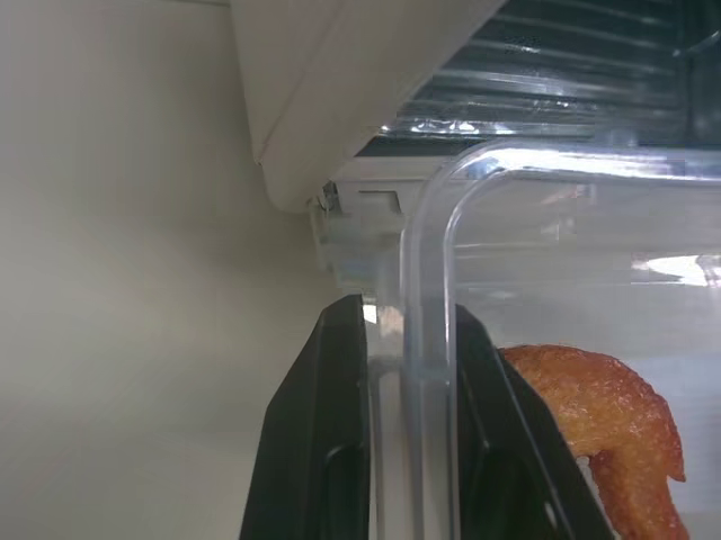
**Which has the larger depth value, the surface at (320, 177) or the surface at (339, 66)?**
the surface at (320, 177)

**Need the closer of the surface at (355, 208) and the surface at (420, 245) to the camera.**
the surface at (420, 245)

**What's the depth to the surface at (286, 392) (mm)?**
roughly 67 millimeters

